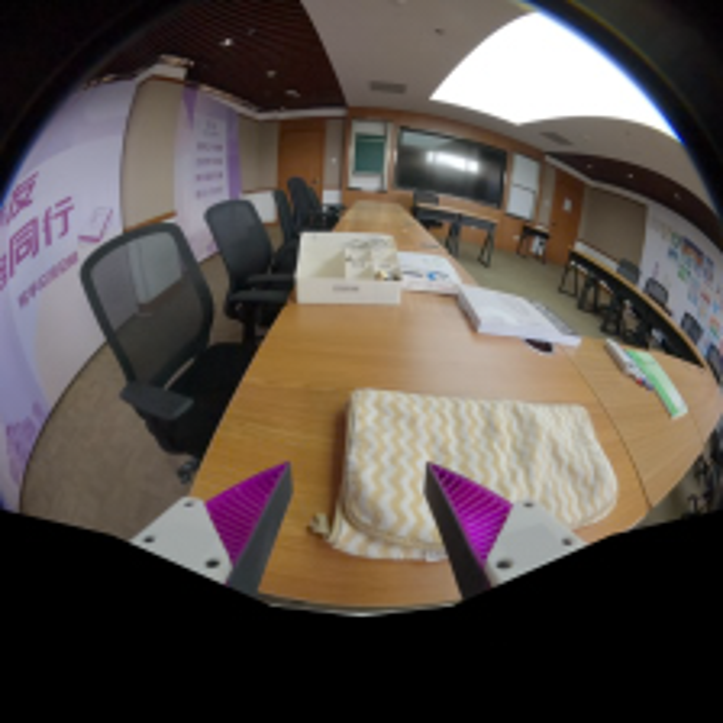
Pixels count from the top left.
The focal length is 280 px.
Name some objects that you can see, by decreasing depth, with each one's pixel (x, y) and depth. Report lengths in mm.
1. large black display screen: [434, 162], 4414 mm
2. wooden door: [566, 192], 4370 mm
3. wooden door: [301, 146], 4282 mm
4. black mesh office chair: [430, 198], 4248 mm
5. black mesh office chair: [321, 211], 2643 mm
6. black mesh office chair: [292, 234], 1888 mm
7. black mesh office chair: [240, 237], 1189 mm
8. white paper stack: [417, 272], 676 mm
9. black mesh office chair: [146, 288], 634 mm
10. white storage box: [334, 266], 604 mm
11. white paper stack: [488, 311], 540 mm
12. yellow zigzag folded cloth: [553, 456], 245 mm

